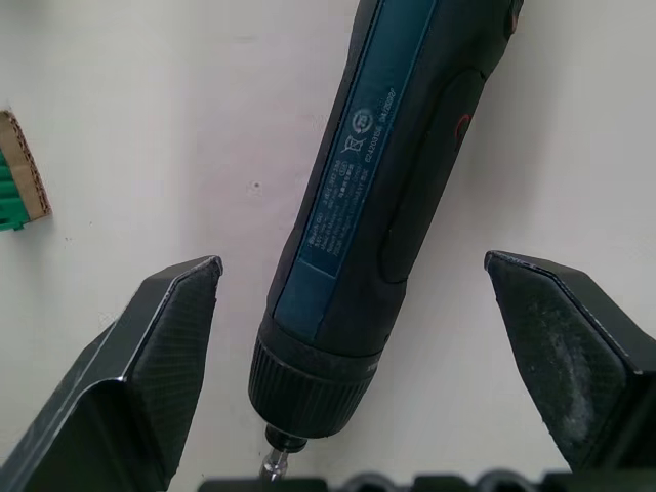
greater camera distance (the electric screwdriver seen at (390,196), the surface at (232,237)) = the surface at (232,237)
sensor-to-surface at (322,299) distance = 0.11 meters
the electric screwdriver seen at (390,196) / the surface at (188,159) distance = 0.09 meters
